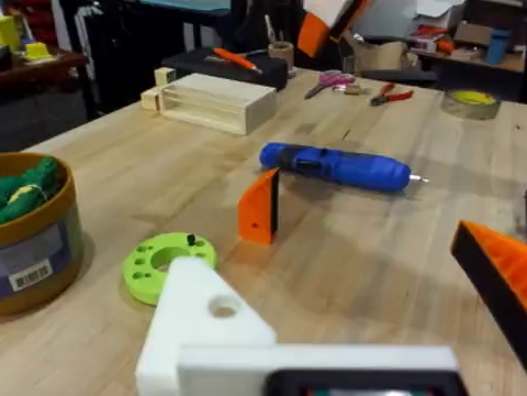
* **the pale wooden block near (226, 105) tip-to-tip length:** 21.0 cm.
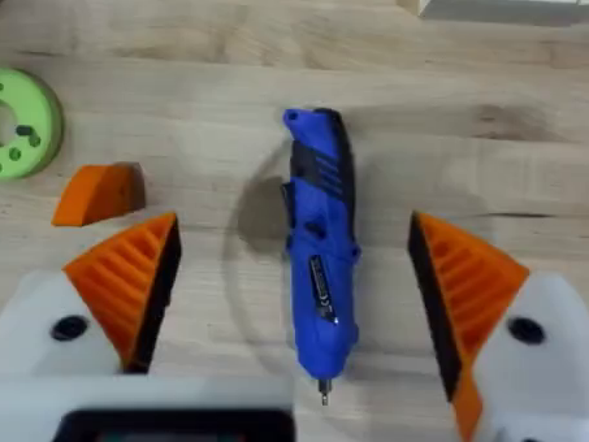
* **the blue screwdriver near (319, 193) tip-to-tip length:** 19.8 cm.
